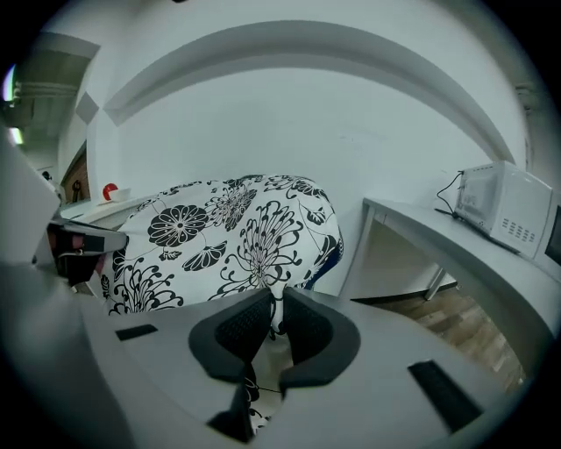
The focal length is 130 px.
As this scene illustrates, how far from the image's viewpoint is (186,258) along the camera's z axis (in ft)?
0.48

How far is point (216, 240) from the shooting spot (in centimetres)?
15.0

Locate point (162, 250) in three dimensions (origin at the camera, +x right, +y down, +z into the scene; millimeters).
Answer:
(-168, 41, 149)

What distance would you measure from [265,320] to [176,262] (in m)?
0.14

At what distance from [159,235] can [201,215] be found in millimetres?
76

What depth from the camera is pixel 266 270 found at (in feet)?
0.33

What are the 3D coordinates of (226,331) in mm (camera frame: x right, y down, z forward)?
(-26, 53, 50)

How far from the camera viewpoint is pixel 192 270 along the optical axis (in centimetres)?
13.9

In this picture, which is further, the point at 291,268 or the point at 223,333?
the point at 291,268

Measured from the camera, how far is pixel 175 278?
134 mm

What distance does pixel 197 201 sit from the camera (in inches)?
6.99

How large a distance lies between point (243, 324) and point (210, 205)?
15.9 cm

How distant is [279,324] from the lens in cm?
8.8

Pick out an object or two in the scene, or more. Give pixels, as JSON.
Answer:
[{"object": "microwave", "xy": [507, 210]}, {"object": "cushion", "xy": [229, 232]}]

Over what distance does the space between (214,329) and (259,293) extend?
0.04 m

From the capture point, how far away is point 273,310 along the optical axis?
90mm

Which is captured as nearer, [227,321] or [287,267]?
[227,321]

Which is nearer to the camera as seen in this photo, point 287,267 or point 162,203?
point 287,267
